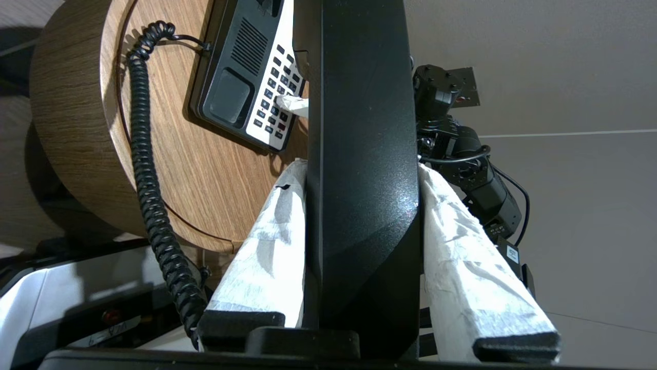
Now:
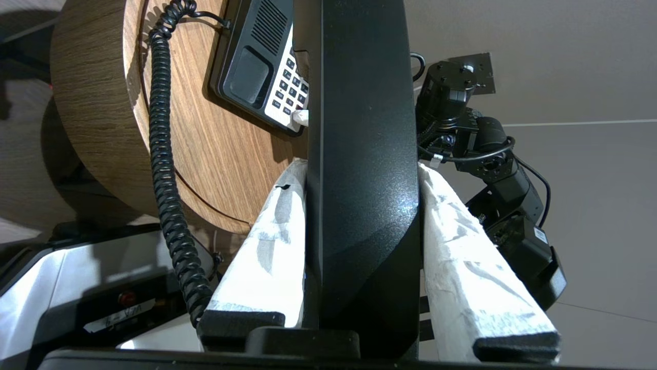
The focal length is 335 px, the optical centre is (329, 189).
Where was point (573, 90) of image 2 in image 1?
[553, 102]
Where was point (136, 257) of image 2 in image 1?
[121, 274]
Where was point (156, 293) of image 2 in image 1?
[141, 310]
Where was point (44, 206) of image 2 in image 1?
[27, 223]
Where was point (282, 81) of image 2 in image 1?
[264, 100]
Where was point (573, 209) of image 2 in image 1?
[557, 218]
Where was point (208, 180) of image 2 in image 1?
[188, 200]
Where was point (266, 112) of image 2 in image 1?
[247, 131]
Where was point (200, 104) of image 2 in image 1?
[180, 125]
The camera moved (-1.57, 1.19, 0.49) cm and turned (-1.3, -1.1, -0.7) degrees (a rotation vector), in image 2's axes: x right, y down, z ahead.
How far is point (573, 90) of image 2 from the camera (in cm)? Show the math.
Match in image 1: (553, 102)
Lens distortion: small
Without the rotation = (553, 102) rotated by (1.3, 1.1, 0.7) degrees = (565, 95)
Shift in x = 565 − 573 = -8 px, too small to triangulate
Depth ≈ 77.9 cm
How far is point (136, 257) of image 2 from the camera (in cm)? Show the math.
Match in image 1: (121, 274)
Lens distortion: small
Without the rotation = (121, 274) rotated by (1.3, 1.1, 0.7) degrees = (130, 263)
Shift in x = 130 − 136 = -6 px, too small to triangulate
Depth ≈ 61.4 cm
